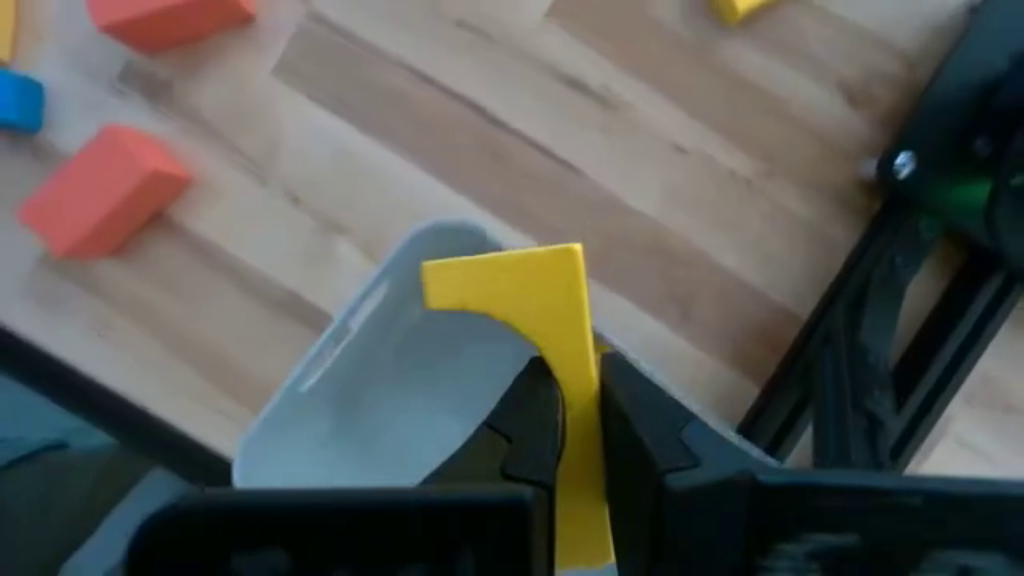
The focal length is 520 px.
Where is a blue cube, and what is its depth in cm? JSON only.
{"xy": [23, 95], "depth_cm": 24.9}
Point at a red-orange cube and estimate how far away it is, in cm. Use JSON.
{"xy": [122, 178], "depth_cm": 23.5}
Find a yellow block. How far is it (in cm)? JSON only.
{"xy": [520, 287], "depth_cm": 9.1}
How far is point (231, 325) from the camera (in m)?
0.27
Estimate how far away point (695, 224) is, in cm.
27.5
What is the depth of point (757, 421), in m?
0.27
